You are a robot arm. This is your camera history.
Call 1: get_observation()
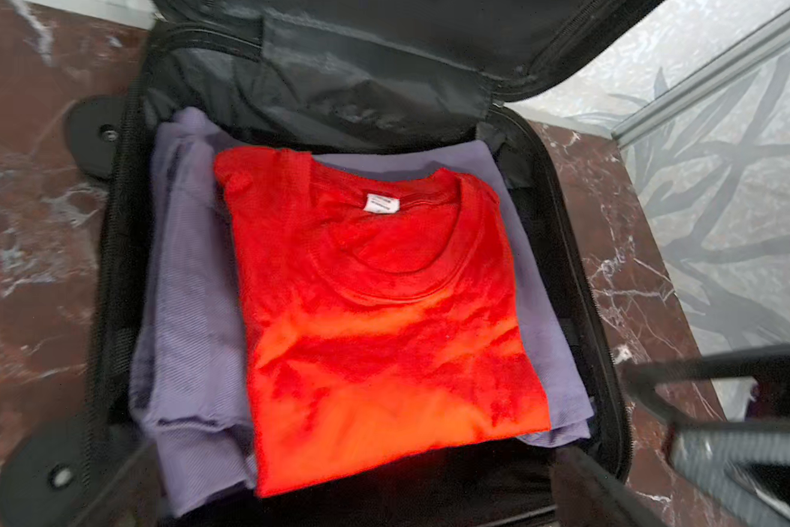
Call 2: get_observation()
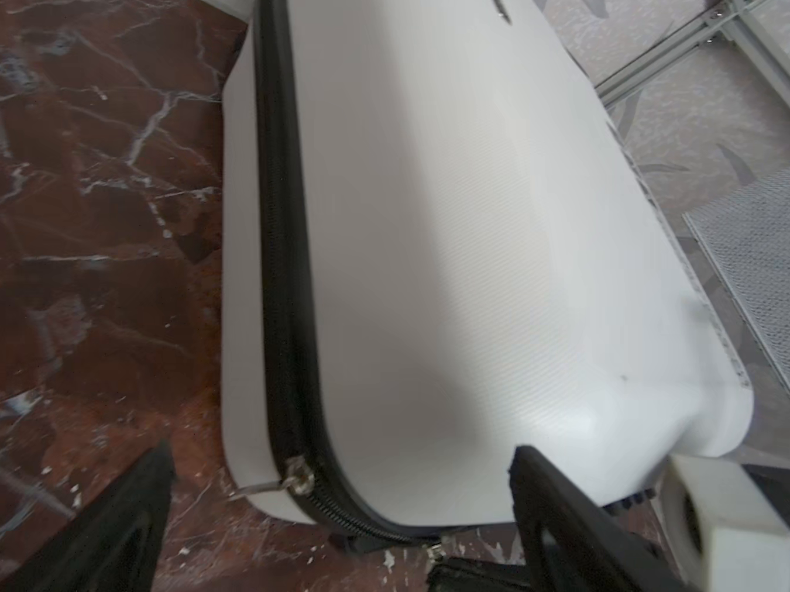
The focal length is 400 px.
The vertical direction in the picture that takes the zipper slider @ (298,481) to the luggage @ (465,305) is up.
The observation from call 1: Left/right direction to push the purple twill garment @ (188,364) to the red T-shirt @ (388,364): right.
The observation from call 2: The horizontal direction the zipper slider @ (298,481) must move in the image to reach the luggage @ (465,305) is right.
